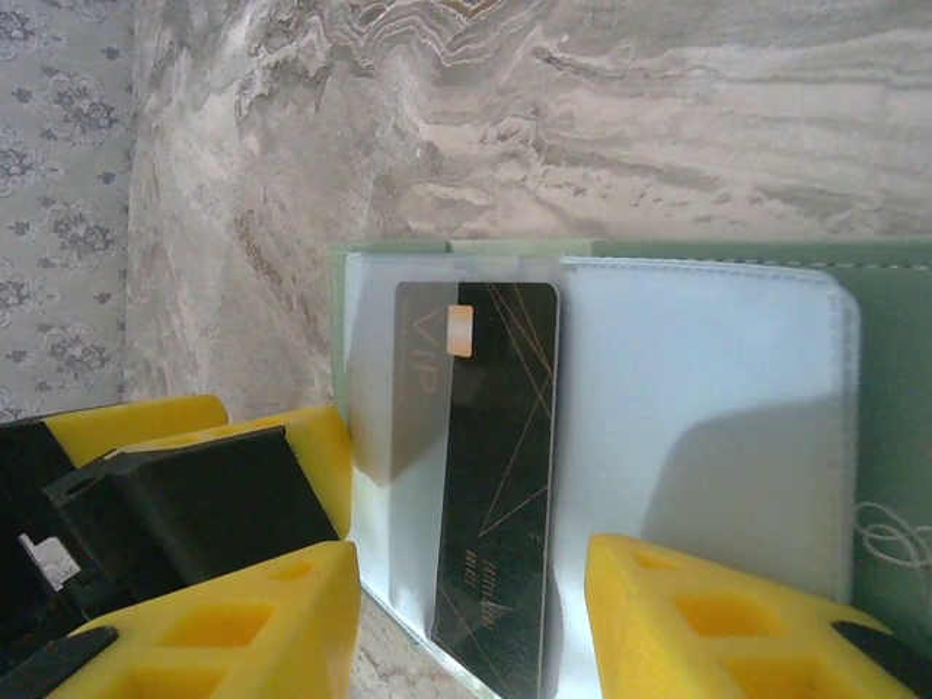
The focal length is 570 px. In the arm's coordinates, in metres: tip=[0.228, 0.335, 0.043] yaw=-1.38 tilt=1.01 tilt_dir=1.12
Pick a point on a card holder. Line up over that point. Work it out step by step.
Card holder: pixel (707, 386)
Spot straight below the gripper: (563, 543)
Gap right in the picture ≈ 0.030 m
Gap up in the picture ≈ 0.028 m
Picture right, in the arm's axes = (cos(yaw), sin(yaw)) = (cos(-1.38), sin(-1.38)) = (0.190, -0.982)
Picture up, in the arm's axes = (-sin(yaw), cos(yaw)) = (0.982, 0.190)
Move = gap right · picture right + gap up · picture up = 0.030 · (0.190, -0.982) + 0.028 · (0.982, 0.190) = (0.033, -0.024) m
Target = tip + move = (0.228, 0.335) + (0.033, -0.024) = (0.261, 0.311) m
Distance to move = √(0.033² + (-0.024)²) = 0.041 m
Already lined up (within 0.02 m)? 0.041 ≥ 0.02, so no
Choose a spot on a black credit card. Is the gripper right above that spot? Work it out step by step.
Black credit card: pixel (503, 326)
Spot straight below the gripper: (563, 543)
Gap right in the picture ≈ -0.012 m
Gap up in the picture ≈ 0.042 m
Picture right, in the arm's axes = (cos(yaw), sin(yaw)) = (cos(-1.38), sin(-1.38)) = (0.190, -0.982)
Picture up, in the arm's axes = (-sin(yaw), cos(yaw)) = (0.982, 0.190)
Move = gap right · picture right + gap up · picture up = -0.012 · (0.190, -0.982) + 0.042 · (0.982, 0.190) = (0.039, 0.020) m
Target = tip + move = (0.228, 0.335) + (0.039, 0.020) = (0.267, 0.355) m
Distance to move = √(0.039² + 0.020²) = 0.044 m
Lined up (within 0.02 m)? 0.044 ≥ 0.02, so no
